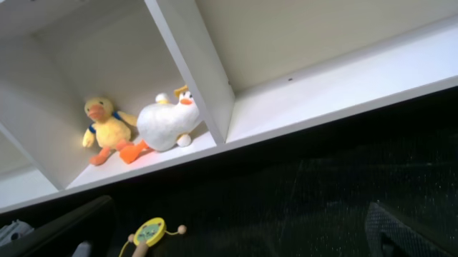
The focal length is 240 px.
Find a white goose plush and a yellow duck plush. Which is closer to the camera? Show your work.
White goose plush: at (167, 121), depth ≈ 34.5 cm
Yellow duck plush: at (109, 129), depth ≈ 44.8 cm
Compare the depths: 34.5 < 44.8
Closer: white goose plush
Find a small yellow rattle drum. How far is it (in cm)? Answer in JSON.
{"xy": [152, 231], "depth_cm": 34.2}
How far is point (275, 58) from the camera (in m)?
0.445
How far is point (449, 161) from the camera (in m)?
0.266
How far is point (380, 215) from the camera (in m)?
0.085
